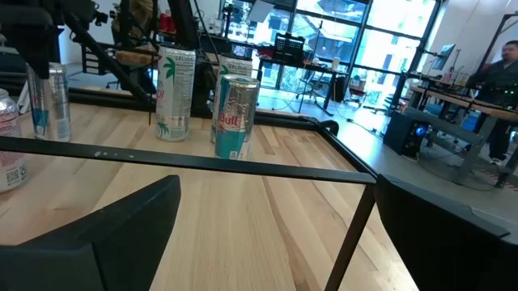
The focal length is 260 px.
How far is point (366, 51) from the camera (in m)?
4.12
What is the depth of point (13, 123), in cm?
31.9
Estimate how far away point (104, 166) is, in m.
0.42
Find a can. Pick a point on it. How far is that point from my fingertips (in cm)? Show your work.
Where the fingertips would meet: at (283, 191), depth: about 10.9 cm
Can: at (176, 59), depth: about 40.6 cm
Ahead = object depth - fingertip depth = 40.6 - 10.9 = 29.7 cm
Right of the fingertips: about -13.7 cm
Down from the fingertips: about -15.4 cm
Total distance = sqrt(ahead^2 + right^2 + down^2) = sqrt(29.7^2 + (-13.7)^2 + (-15.4)^2) = 36.2 cm
